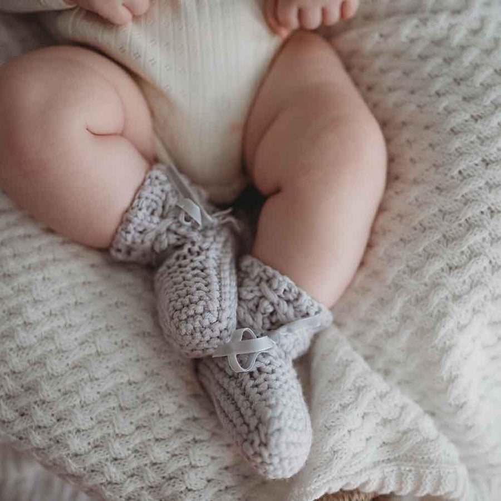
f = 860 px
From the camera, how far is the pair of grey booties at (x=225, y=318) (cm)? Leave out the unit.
42.7
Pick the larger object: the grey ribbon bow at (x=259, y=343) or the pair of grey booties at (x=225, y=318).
pair of grey booties
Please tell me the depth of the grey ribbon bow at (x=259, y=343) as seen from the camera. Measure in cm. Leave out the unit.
41.9
